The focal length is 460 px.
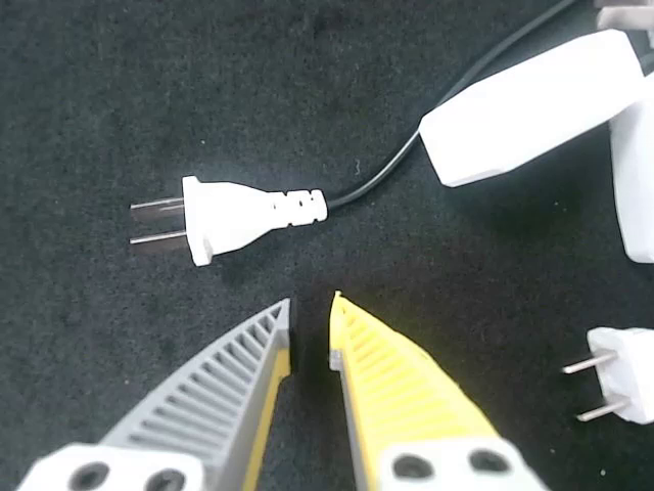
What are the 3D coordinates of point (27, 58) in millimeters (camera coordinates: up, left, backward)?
(56, 89, -144)

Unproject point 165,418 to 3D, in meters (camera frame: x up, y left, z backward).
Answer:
(-0.033, 0.028, -0.086)

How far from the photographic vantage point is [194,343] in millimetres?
136

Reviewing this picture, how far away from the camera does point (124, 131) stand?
14.1cm

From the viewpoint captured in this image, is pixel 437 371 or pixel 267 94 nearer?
pixel 437 371

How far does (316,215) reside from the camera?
0.133 meters

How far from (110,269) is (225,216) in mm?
41

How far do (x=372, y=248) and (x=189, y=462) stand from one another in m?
0.082

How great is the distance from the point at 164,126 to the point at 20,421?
96 millimetres

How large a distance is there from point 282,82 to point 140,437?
104 mm

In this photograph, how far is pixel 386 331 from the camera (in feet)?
0.365

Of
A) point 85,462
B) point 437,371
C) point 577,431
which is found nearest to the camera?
point 85,462

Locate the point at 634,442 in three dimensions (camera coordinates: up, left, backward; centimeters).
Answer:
(-5.7, -9.0, -13.1)

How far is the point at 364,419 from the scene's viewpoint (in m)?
0.088

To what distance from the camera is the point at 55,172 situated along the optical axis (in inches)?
5.55

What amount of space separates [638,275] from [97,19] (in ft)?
0.588

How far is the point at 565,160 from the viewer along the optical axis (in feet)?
0.454

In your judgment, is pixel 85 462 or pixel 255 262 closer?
pixel 85 462

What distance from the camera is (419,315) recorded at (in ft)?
0.444

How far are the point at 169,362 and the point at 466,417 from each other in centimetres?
8.7

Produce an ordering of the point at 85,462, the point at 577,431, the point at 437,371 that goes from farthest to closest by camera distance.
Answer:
the point at 577,431 → the point at 437,371 → the point at 85,462

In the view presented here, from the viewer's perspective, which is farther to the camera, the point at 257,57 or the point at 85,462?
the point at 257,57

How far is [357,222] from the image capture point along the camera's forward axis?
0.138m
